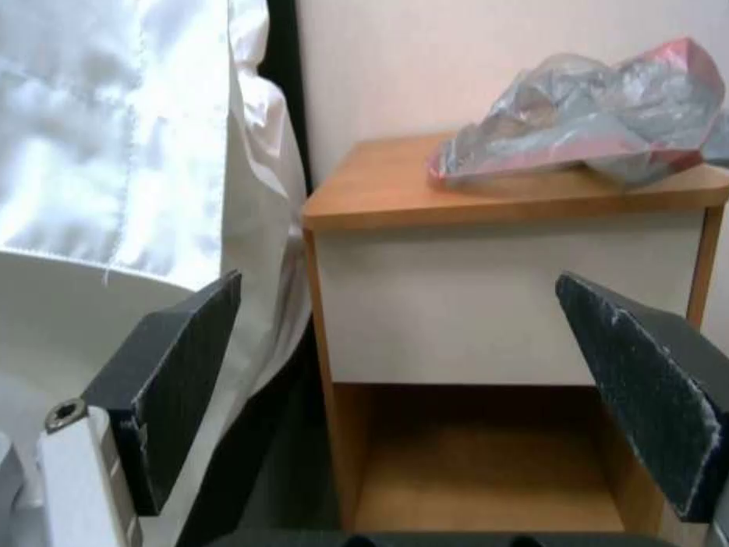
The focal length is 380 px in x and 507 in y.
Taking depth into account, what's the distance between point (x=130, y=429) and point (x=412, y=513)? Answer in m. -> The distance is about 0.566 m.
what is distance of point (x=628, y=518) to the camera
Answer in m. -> Maybe 0.496 m.
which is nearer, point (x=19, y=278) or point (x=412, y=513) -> Point (x=19, y=278) is closer to the camera.
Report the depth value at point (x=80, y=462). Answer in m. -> The depth is 0.062 m.
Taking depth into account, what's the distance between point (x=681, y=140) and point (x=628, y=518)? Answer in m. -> I get 0.395 m.
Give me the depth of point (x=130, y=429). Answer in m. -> 0.071 m or so.
